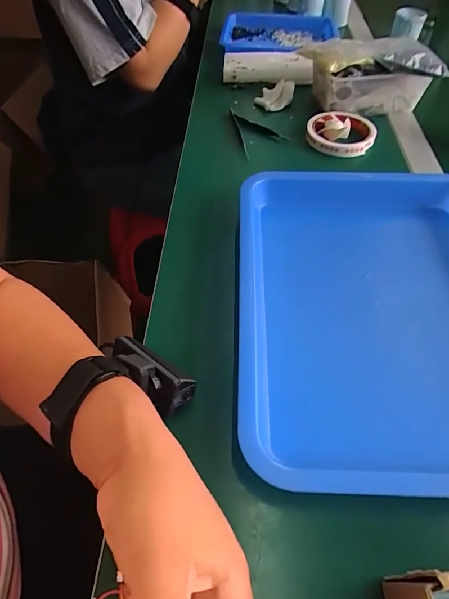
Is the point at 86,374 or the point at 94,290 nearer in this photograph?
the point at 86,374

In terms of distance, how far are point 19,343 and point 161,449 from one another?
150 millimetres

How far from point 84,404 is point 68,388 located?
0.056 feet

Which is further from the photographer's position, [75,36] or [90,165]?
[90,165]

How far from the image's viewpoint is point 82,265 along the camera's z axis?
80.5 centimetres

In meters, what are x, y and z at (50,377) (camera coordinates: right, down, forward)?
(-0.128, 0.057, 0.278)

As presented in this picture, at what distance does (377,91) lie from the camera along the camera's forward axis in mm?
536

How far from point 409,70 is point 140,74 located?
1.357ft

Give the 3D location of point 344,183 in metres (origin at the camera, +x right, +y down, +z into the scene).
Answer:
(0.133, -0.128, 0.418)

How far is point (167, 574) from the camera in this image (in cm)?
16.0

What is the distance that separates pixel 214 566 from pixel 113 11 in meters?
0.700

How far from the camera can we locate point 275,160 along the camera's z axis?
0.517 metres

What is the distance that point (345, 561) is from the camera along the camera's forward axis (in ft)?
0.764

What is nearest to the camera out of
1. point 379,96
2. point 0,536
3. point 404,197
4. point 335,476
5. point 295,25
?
point 335,476

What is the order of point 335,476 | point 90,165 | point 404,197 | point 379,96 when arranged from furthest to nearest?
point 90,165 → point 379,96 → point 404,197 → point 335,476

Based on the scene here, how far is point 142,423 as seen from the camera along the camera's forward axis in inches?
8.49

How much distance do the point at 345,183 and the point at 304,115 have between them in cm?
18.3

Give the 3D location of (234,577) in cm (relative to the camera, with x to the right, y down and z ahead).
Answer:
(0.5, 13.7, 18.7)

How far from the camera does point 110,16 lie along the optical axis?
56.1 centimetres

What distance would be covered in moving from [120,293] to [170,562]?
2.417 feet

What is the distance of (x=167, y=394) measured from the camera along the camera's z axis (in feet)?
0.881

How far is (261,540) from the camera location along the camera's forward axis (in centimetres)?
24.3

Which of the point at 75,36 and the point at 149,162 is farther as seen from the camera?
the point at 149,162
